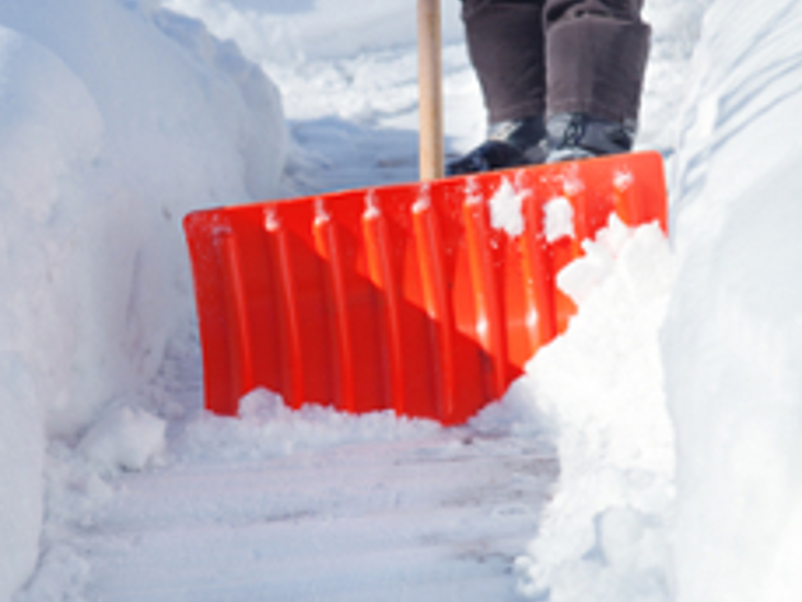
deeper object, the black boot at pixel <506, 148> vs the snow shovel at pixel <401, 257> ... The black boot
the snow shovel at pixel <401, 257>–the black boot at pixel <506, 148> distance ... 472mm
